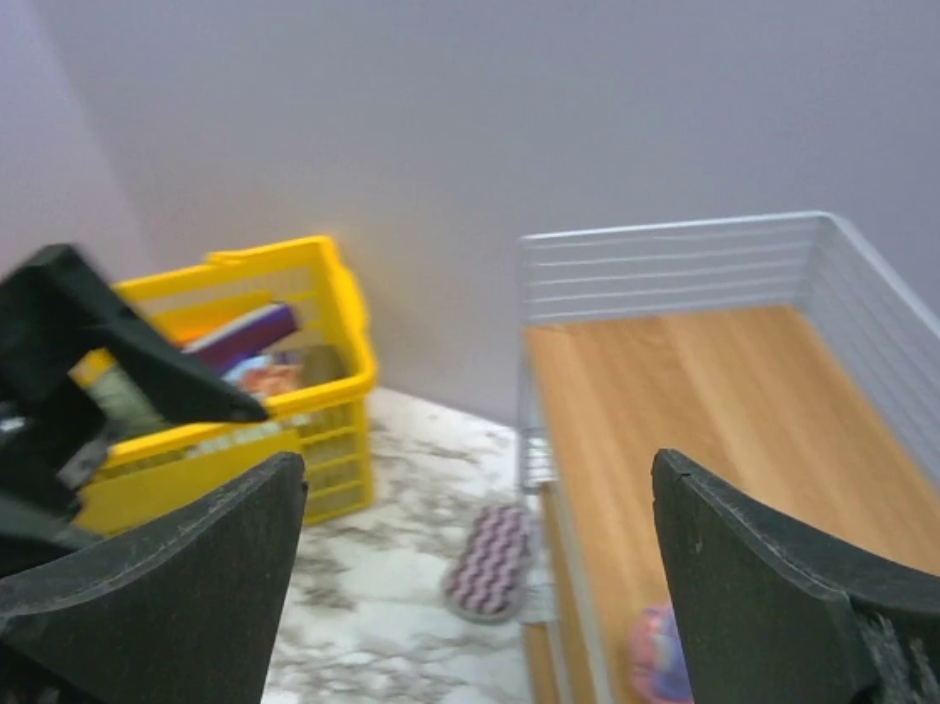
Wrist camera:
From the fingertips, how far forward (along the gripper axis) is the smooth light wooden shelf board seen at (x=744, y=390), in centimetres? Roughly 16.6 centimetres.
